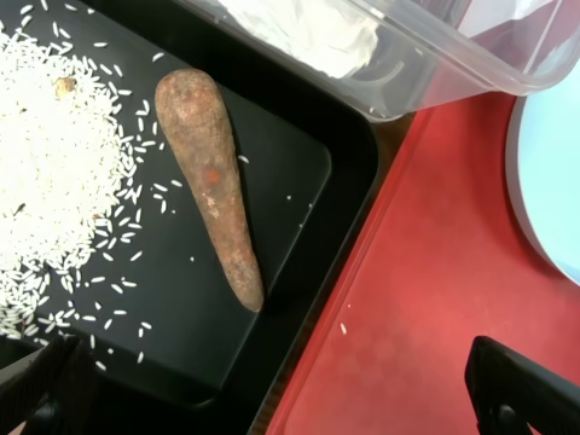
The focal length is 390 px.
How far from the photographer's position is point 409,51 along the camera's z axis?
0.481ft

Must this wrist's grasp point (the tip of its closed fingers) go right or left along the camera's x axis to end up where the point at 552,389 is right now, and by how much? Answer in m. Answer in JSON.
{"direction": "right", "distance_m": 0.049}

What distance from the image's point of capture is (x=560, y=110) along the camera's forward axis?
10.13 inches

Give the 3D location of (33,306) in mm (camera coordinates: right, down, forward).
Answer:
(-128, 44, 191)

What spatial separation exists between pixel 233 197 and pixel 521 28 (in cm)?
13.9

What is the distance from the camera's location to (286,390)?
0.224 m

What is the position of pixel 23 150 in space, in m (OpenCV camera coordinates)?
(-0.129, -0.032, 0.185)

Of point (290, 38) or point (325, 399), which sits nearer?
point (290, 38)

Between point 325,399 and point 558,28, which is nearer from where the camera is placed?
point 558,28

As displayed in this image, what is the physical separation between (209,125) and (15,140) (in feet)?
0.314

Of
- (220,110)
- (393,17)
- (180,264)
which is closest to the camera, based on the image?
(393,17)

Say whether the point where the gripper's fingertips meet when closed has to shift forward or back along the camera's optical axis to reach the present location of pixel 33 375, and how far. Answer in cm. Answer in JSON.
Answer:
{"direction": "back", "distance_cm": 2.2}

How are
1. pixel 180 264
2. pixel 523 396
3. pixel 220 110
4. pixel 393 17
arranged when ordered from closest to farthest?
pixel 523 396
pixel 393 17
pixel 220 110
pixel 180 264

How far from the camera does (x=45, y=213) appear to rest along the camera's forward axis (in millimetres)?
189

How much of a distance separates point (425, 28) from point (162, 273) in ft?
0.535

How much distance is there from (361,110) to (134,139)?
0.402 ft

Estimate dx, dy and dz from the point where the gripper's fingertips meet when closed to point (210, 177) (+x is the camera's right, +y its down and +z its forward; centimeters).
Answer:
(-3.4, -5.3, 8.9)

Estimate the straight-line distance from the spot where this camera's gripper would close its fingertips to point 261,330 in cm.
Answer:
12.0

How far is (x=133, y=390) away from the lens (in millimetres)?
204

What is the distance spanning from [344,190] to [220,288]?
85 mm

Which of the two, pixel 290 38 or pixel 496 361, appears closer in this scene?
pixel 496 361

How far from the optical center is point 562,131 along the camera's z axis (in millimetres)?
259

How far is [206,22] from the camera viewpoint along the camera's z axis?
6.89 inches

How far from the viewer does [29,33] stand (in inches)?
7.25

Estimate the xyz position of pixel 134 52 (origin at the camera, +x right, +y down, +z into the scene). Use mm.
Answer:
(-79, -84, 196)

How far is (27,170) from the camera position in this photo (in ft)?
0.608

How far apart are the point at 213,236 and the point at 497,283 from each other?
186mm
